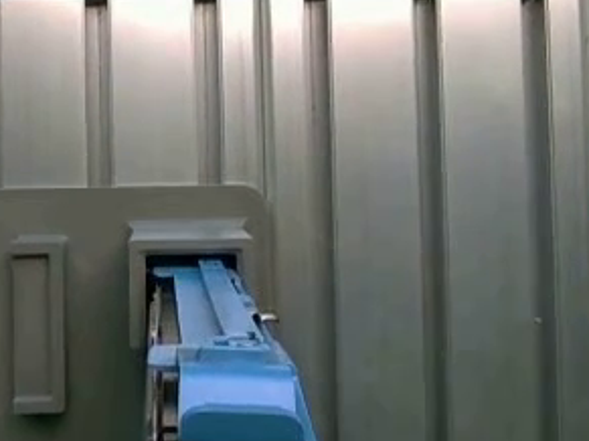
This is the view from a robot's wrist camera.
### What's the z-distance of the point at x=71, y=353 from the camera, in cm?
27.8

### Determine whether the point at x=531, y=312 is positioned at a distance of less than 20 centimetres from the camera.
no

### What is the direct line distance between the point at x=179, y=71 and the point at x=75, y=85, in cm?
3.8

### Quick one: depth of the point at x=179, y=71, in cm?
28.4

